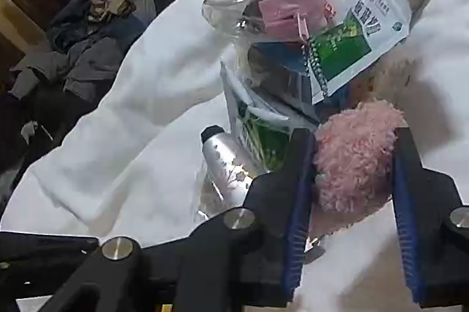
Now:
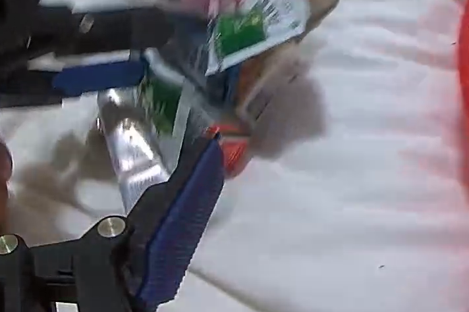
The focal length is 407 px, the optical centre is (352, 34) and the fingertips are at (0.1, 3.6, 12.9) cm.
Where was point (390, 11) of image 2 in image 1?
out of view
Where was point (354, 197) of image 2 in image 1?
out of view
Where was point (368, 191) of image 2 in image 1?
out of view
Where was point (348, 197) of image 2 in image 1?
out of view
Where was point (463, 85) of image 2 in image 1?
out of view
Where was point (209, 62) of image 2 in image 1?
[313, 90]
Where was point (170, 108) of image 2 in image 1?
[282, 149]
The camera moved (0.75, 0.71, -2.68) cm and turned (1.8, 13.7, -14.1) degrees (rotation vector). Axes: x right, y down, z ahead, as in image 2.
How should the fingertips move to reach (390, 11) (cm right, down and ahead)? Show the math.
In image 1: out of view, so can't triangulate
Estimated depth ≈ 30.9 cm
Right of the camera = (x − centre x) × depth ÷ focal length = (390 − 352) × 30.9 ÷ 407 = 2.9 cm
Down from the camera = (y − centre y) × depth ÷ focal length = (11 − 34) × 30.9 ÷ 407 = -1.7 cm
Offset = (right, down, depth) − fingertips = (2.9, -1.7, 30.9) − (0.1, 3.6, 12.9) = (2.8, -5.3, 18.0) cm
Between the fingers? no
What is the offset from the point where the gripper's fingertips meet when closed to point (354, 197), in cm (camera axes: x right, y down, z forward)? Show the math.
In image 1: out of view, so can't triangulate
Estimated depth ≈ 19.3 cm
Right of the camera ≈ 0.1 cm
Down from the camera ≈ 8.2 cm
Offset = (right, down, depth) − fingertips = (0.1, 8.2, 19.3) − (0.1, 3.6, 12.9) = (0.0, 4.6, 6.4) cm
Between the fingers? no
